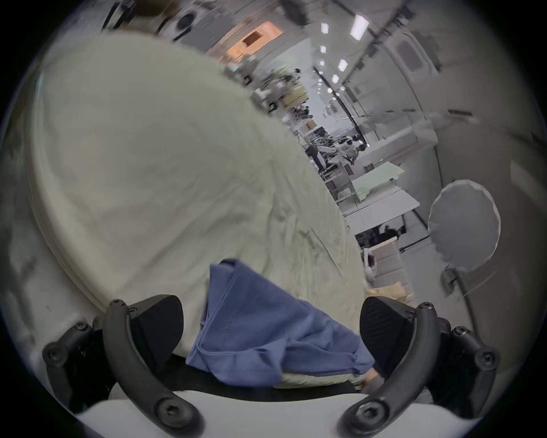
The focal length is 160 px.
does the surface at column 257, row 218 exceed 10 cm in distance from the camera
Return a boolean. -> True
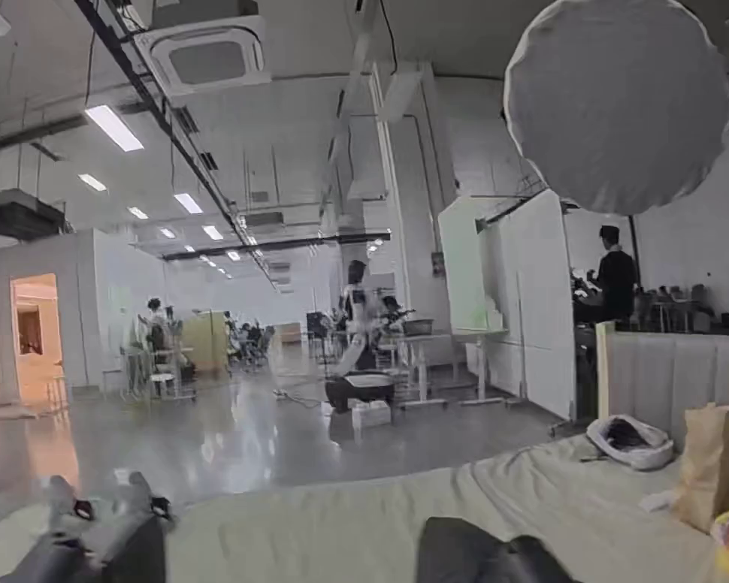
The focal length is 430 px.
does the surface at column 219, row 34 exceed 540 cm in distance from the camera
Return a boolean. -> False
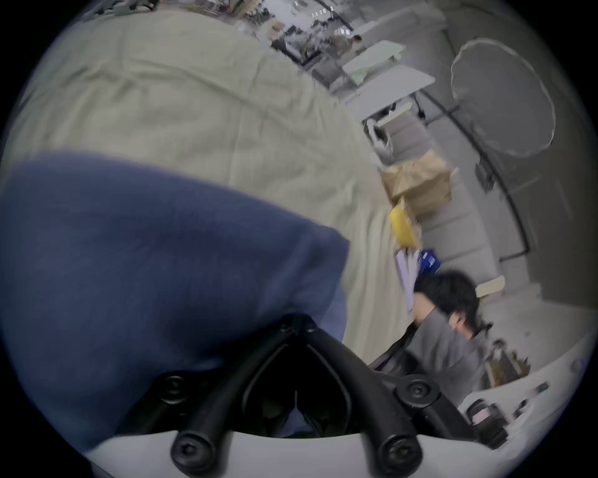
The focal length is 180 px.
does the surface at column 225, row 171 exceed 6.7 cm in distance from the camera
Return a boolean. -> True
